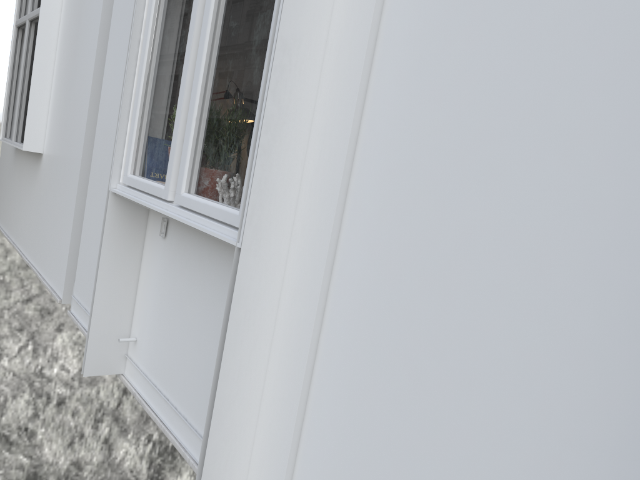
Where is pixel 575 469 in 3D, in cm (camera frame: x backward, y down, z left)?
(-88, 37, -41)

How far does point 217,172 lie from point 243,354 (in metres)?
0.55

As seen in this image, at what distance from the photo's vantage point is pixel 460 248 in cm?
109

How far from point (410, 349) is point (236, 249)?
1.71 ft

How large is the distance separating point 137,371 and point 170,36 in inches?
52.7

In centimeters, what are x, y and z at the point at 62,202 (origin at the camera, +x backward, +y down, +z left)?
(-345, -22, 160)

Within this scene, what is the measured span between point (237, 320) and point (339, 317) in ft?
0.90

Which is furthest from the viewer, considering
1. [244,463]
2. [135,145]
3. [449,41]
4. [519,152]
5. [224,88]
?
[135,145]

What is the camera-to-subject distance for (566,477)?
0.89m

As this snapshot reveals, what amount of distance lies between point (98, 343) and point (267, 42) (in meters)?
1.51

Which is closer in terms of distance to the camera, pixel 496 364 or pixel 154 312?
pixel 496 364

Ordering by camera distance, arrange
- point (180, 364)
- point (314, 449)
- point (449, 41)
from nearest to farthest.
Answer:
point (449, 41), point (314, 449), point (180, 364)

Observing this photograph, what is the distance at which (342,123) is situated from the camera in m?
1.36

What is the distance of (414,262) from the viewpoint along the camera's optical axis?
1.18 meters

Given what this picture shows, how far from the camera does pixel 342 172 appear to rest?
134cm

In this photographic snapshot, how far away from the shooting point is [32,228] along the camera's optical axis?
4066 millimetres

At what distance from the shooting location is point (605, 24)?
35.3 inches

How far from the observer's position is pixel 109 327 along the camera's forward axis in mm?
2343

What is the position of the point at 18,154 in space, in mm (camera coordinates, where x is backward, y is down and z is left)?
(-4691, -711, 2552)

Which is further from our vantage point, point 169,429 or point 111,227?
point 111,227

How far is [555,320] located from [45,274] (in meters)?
3.50

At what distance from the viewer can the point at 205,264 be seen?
1.91 metres

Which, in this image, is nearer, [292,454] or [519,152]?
[519,152]
